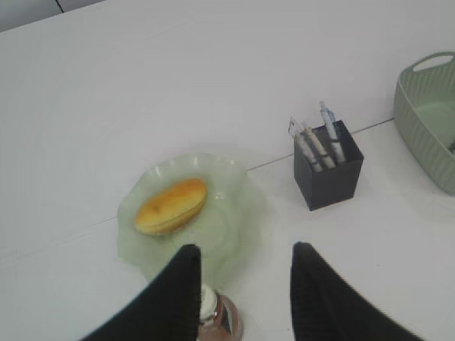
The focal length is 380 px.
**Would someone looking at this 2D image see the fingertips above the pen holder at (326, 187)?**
no

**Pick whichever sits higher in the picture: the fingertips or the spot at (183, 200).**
the spot at (183, 200)

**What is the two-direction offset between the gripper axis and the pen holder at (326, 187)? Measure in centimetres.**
right: 11.7 cm and down: 13.6 cm

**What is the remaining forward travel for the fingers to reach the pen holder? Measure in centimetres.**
38.2 cm

